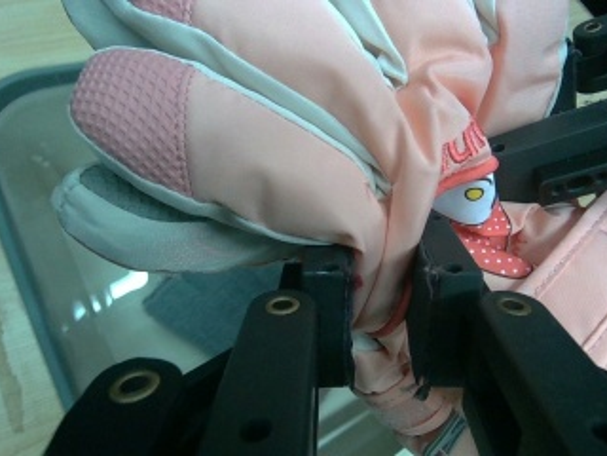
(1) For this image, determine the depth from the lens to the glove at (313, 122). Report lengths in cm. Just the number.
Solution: 7.5
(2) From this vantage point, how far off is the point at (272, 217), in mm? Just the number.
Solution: 77
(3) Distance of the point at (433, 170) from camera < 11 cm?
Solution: yes
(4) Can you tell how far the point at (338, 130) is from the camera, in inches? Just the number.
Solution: 3.0
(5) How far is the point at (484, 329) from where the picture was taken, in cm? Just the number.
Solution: 6.3
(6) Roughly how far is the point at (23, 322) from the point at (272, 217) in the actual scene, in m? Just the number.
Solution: 0.244
